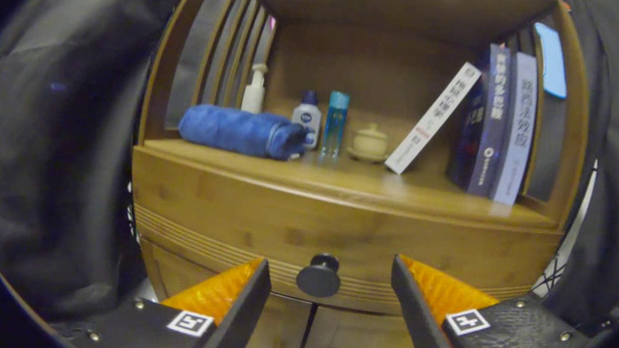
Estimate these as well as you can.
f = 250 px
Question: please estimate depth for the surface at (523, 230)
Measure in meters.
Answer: roughly 0.182 m

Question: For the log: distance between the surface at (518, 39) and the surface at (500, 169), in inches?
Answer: roughly 12.1 in

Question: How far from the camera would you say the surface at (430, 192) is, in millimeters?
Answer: roughly 271 mm

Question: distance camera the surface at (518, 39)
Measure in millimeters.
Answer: roughly 261 mm

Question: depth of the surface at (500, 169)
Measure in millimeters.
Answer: roughly 262 mm

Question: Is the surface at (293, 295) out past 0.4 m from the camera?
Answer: no

